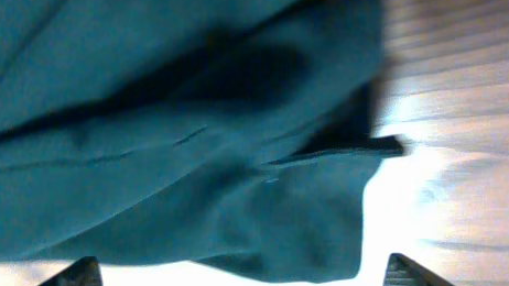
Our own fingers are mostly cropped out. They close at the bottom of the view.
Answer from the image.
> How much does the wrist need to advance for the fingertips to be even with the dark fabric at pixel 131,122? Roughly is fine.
The dark fabric at pixel 131,122 is 7cm ahead.
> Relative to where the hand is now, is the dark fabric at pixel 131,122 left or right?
Left.
